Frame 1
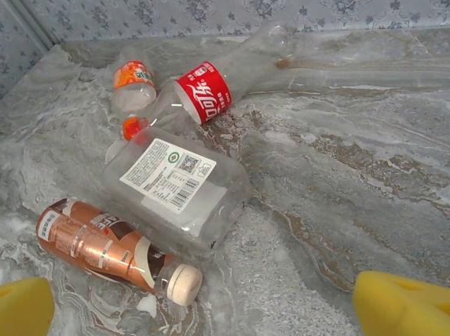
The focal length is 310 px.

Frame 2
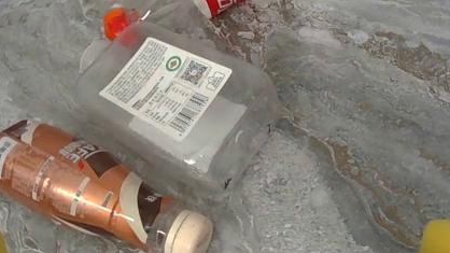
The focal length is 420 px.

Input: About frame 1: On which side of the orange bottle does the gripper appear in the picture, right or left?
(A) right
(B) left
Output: A
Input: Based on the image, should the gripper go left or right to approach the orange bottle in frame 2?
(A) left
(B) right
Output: A
